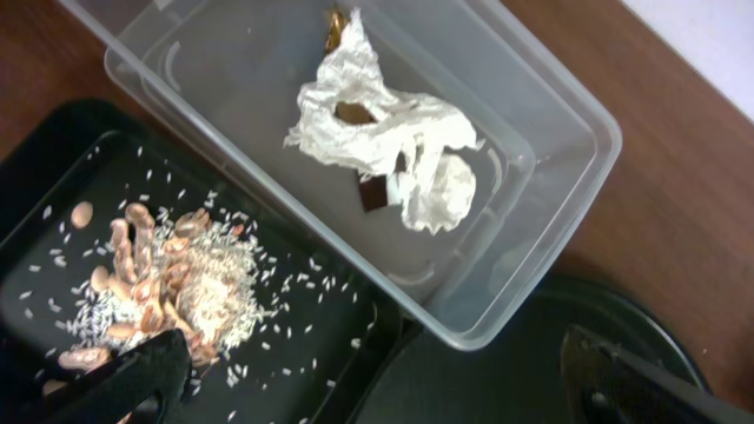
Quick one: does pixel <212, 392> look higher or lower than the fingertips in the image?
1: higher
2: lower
2
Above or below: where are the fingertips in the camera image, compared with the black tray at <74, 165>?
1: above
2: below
2
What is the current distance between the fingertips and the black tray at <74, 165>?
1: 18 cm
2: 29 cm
2
